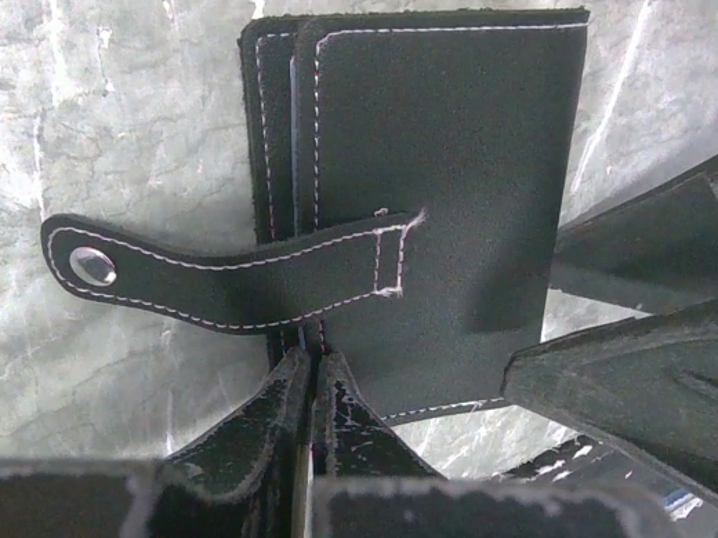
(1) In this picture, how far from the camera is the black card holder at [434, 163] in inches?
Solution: 5 inches
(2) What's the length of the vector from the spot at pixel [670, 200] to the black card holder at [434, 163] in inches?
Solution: 3 inches
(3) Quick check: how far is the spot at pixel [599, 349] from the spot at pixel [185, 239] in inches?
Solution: 4 inches
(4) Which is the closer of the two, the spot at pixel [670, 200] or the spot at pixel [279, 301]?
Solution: The spot at pixel [279, 301]
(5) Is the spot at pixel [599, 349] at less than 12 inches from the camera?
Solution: Yep
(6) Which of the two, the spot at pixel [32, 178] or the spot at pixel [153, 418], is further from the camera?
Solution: The spot at pixel [153, 418]
